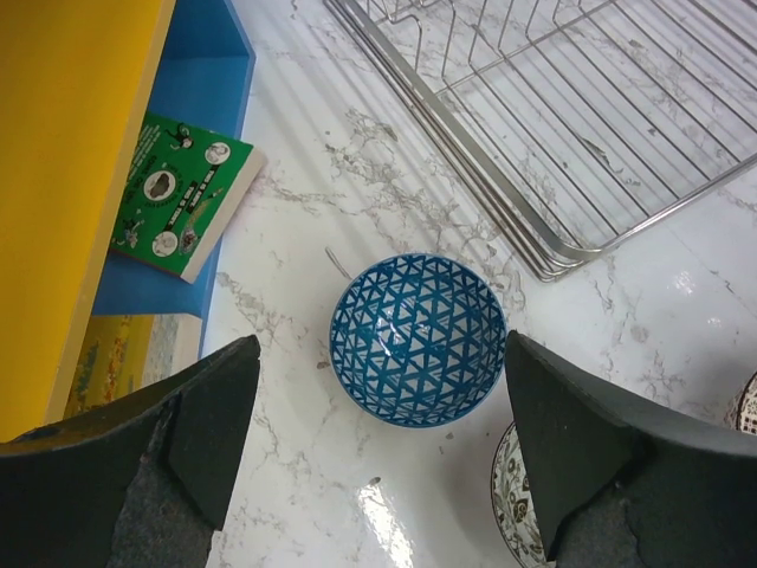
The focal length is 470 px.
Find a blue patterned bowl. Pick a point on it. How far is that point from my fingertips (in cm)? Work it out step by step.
Where the fingertips would meet: at (380, 344), depth ≈ 14.9 cm
Blue patterned bowl: at (419, 330), depth ≈ 35.7 cm
Ahead = object depth - fingertip depth = 35.7 - 14.9 = 20.8 cm
Right of the fingertips ≈ 2.8 cm
Down from the fingertips ≈ 1.6 cm
Total distance = √(ahead² + right² + down²) = √(20.8² + 2.8² + 1.6²) = 21.0 cm
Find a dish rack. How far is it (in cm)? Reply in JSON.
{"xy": [584, 117], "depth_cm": 41.7}
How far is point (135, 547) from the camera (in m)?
0.08
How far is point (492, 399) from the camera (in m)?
0.34
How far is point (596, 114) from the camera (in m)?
0.42
